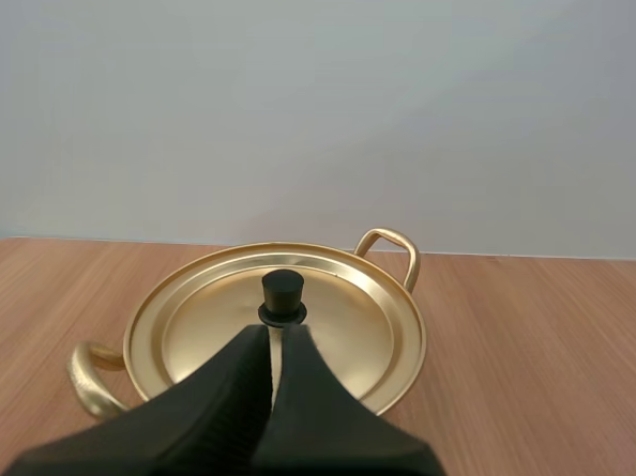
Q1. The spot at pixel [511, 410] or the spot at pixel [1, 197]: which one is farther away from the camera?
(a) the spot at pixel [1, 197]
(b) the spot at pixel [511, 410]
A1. (a) the spot at pixel [1, 197]

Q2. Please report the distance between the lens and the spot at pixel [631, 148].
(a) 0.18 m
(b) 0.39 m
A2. (b) 0.39 m

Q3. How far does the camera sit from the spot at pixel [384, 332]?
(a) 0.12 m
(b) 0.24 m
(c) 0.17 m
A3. (b) 0.24 m

